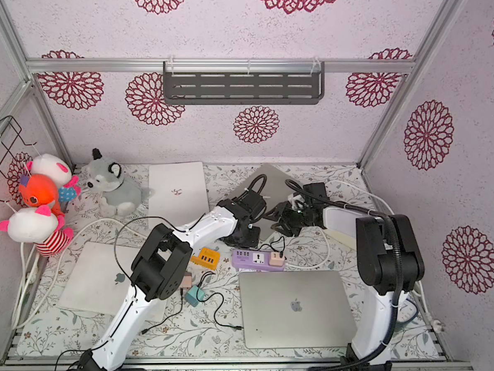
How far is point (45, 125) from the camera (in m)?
1.08
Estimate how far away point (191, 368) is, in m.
0.79
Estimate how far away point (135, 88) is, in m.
1.02
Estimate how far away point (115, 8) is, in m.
0.83
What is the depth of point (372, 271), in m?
0.56
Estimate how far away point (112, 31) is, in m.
0.88
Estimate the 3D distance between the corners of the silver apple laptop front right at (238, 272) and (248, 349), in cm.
21.6
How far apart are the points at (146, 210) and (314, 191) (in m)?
0.56
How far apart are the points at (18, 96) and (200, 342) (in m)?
0.87
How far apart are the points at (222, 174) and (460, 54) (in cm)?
77.5
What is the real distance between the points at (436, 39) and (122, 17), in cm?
88.3
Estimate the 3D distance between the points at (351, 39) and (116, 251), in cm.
87.9
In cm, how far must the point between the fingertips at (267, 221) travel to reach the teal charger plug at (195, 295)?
34.7
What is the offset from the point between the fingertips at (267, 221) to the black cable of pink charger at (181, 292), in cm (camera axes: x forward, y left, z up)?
-13.1, 27.6, -19.5
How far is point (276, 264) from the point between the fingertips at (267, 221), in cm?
16.1
